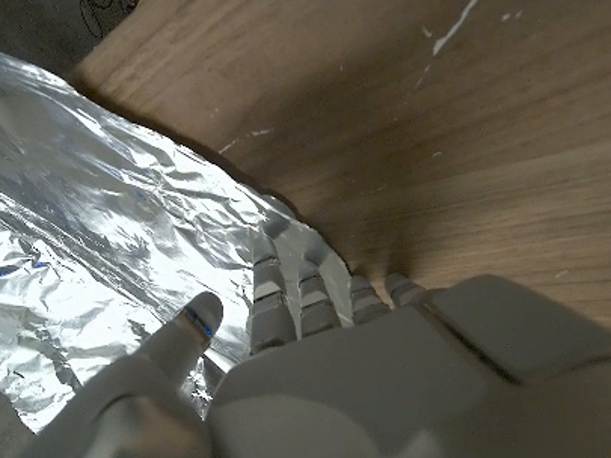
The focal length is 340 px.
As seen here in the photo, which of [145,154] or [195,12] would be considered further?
[145,154]

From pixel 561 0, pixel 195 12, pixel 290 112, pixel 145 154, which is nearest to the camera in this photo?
pixel 561 0

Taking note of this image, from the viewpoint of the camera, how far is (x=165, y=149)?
0.162 meters

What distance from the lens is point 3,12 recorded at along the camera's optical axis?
2.908 feet

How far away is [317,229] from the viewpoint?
183 millimetres

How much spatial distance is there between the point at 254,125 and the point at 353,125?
4.4cm

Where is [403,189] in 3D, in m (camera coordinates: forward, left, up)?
(0.158, -0.043, 0.016)

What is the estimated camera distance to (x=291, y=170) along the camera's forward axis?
16.6cm

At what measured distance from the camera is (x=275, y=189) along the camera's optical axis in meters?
0.176

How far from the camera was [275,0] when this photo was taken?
115 millimetres

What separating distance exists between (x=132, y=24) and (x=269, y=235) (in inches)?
4.13

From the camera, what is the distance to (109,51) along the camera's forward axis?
144 mm

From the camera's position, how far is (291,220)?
0.177 metres

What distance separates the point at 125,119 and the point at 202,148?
0.039m

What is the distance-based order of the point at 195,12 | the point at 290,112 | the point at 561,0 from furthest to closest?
the point at 290,112, the point at 195,12, the point at 561,0

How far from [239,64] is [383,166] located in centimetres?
7.2

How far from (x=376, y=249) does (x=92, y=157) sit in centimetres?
16.0

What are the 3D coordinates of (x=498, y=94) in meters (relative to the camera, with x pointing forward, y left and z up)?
(0.121, -0.064, 0.041)

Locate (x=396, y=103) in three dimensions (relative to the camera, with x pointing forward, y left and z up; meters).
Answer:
(0.131, -0.033, 0.043)

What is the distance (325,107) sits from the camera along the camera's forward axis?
0.454 feet

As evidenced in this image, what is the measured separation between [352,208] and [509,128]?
0.232 feet

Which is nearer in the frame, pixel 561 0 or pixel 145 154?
pixel 561 0

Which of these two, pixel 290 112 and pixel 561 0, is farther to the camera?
pixel 290 112
